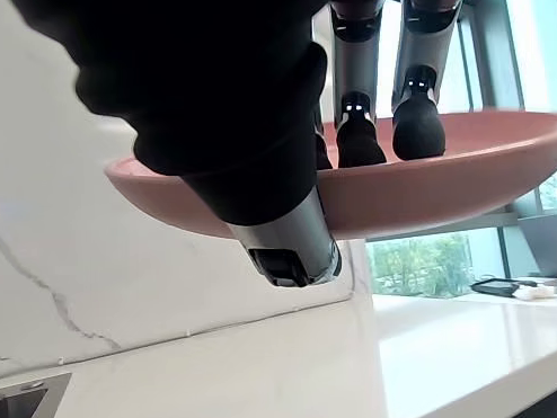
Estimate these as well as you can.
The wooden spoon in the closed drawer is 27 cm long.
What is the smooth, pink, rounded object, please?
A pink plate or shallow bowl.

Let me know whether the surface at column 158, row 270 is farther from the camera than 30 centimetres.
yes

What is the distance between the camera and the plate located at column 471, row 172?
about 10.5 centimetres

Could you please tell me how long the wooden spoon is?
The wooden spoon is 27 cm long.

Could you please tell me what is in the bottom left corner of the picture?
It looks like part of a sink set into the countertop.

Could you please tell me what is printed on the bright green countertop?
The countertop is actually white, not bright green, and no print can be seen on it.

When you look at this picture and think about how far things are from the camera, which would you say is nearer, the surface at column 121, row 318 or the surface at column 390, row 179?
the surface at column 390, row 179

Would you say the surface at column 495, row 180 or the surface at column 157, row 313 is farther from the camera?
the surface at column 157, row 313

